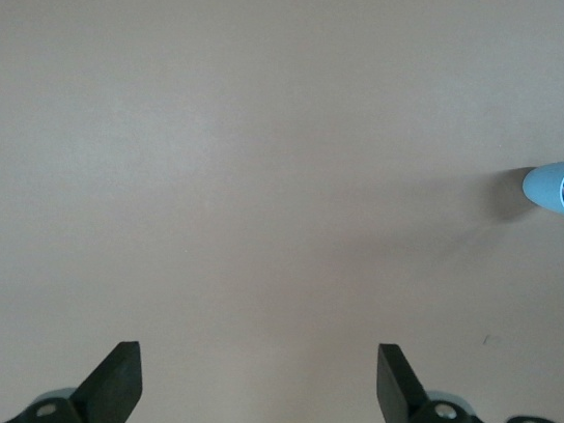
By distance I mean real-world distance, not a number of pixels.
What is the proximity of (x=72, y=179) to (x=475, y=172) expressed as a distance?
610 millimetres

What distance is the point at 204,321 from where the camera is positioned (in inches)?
25.03

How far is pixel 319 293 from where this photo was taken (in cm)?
62.9

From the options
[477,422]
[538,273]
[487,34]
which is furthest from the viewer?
[538,273]

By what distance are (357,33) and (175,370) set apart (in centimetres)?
59.0

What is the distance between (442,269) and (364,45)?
35.8cm

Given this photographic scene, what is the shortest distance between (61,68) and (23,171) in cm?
16.5

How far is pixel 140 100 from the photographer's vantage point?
1.944 ft

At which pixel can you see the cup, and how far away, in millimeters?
[556,185], 514 millimeters

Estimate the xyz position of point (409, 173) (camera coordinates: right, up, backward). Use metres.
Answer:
(0.191, 0.057, -0.604)

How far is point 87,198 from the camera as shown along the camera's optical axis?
61.2cm

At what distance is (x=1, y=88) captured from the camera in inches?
23.30

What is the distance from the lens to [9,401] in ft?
2.151

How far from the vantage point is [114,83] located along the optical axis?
1.935 feet

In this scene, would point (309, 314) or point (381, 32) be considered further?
point (309, 314)

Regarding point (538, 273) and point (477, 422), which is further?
point (538, 273)

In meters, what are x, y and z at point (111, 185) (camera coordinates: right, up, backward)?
(-0.258, 0.040, -0.609)

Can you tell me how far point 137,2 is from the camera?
0.575 meters
